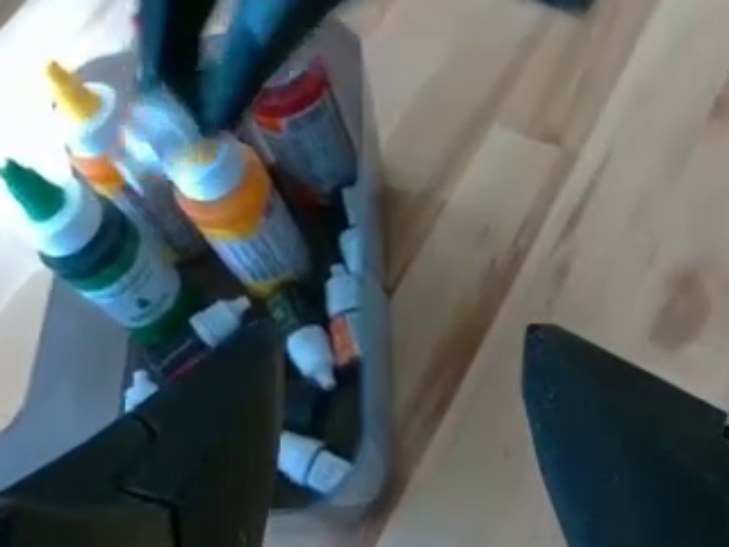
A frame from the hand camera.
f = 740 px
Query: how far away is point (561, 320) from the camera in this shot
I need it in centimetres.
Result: Roughly 30.4 centimetres
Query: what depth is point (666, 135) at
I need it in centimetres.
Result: Roughly 33.1 centimetres
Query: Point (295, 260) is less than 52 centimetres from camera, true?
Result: Yes
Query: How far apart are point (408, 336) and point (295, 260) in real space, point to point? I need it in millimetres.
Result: Roughly 58 millimetres
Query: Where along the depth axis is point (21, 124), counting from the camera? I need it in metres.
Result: Roughly 0.429 metres
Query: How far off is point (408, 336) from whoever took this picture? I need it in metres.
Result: Roughly 0.315 metres
